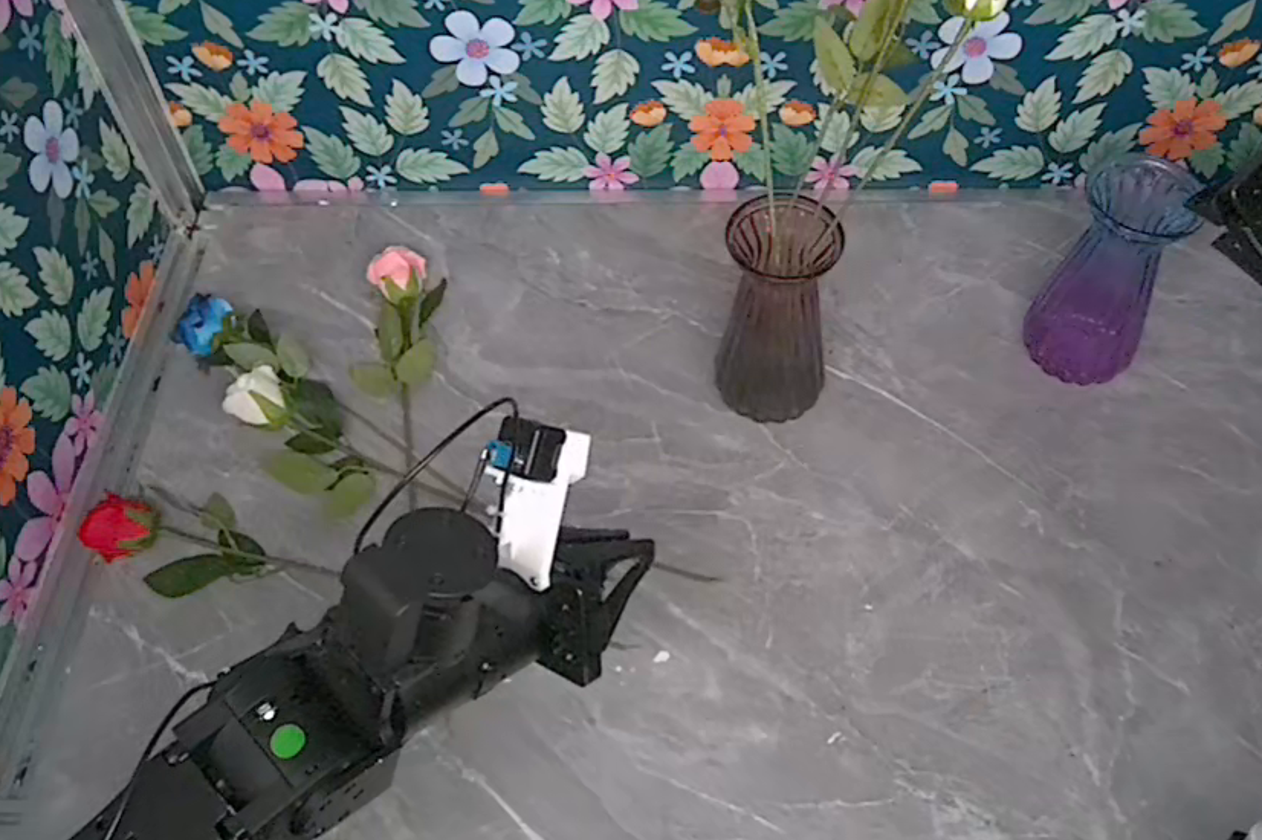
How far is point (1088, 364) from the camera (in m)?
1.05
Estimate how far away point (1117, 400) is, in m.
1.06
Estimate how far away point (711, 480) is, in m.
1.01
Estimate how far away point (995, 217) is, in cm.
121.3
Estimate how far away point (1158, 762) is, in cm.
85.7
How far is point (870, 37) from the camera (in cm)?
85.8
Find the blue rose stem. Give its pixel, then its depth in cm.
(207, 327), 105.9 cm
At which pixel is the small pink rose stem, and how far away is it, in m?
(404, 364), 1.066 m
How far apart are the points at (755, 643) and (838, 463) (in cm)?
19.0
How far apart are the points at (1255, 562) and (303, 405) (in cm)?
84.6
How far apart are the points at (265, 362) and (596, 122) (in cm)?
41.4
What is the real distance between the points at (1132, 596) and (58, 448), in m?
0.97
